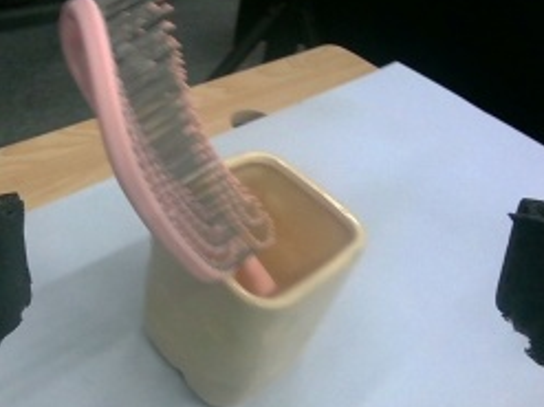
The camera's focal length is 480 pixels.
**Of pixel [25, 386] and pixel [415, 126], which sits deeper in the scene?**
The farther one is pixel [415, 126].

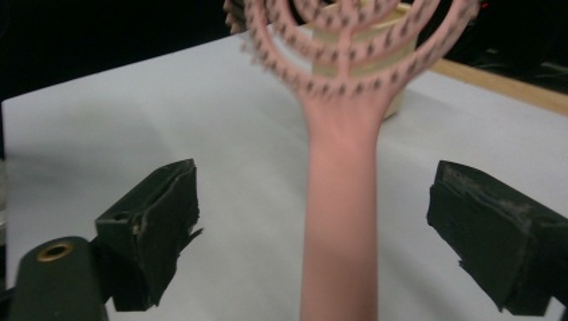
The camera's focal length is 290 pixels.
**Of pixel [153, 146] and pixel [122, 221], which sits deeper in the scene?**
The farther one is pixel [153, 146].

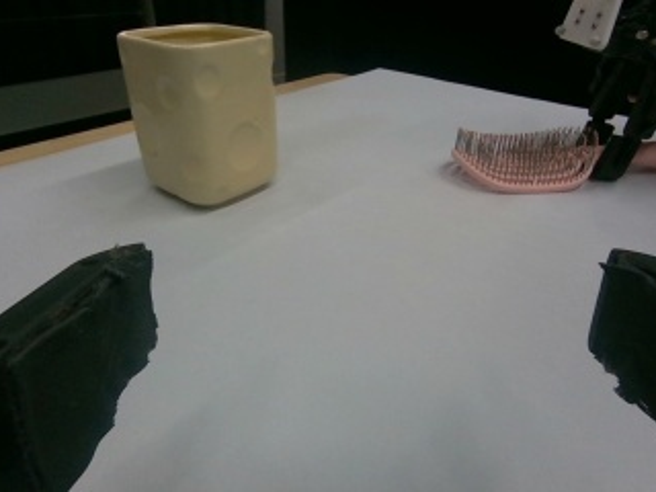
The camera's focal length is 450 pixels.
**Of pixel [599, 367] and the brush at [521, 162], which sits deeper in the scene?**
The farther one is the brush at [521, 162].

